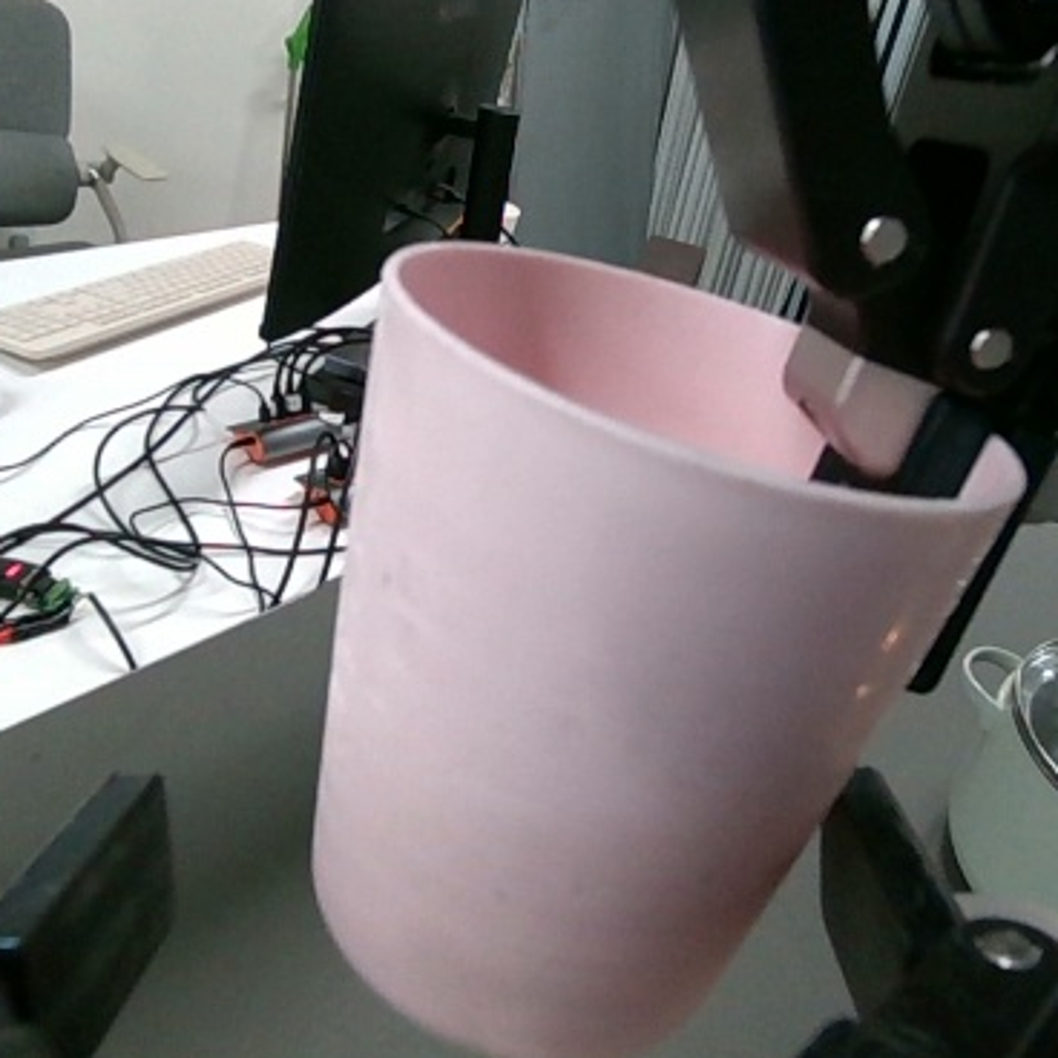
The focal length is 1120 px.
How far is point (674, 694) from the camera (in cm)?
11.0
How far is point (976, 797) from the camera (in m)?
0.751
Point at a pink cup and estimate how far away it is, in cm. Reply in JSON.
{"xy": [625, 645], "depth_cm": 10.8}
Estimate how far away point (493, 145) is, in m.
1.092
